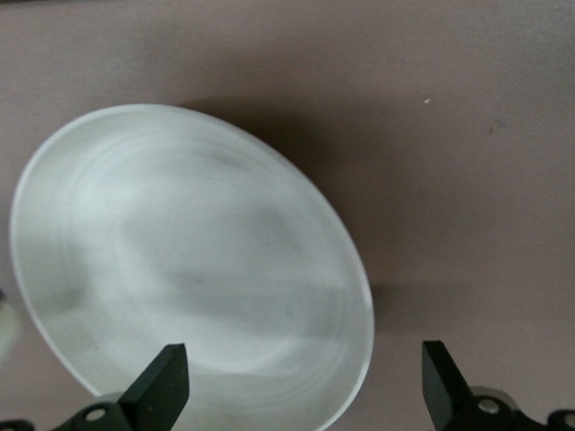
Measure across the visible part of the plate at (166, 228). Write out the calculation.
Physical size ≈ 18.8 cm
Edge pixels: (21, 177), (364, 375)
Apparent size = √((364 - 21)² + (375 - 177)²) = 396 px
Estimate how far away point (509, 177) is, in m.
0.17
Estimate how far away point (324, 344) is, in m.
0.21
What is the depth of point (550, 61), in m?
0.15
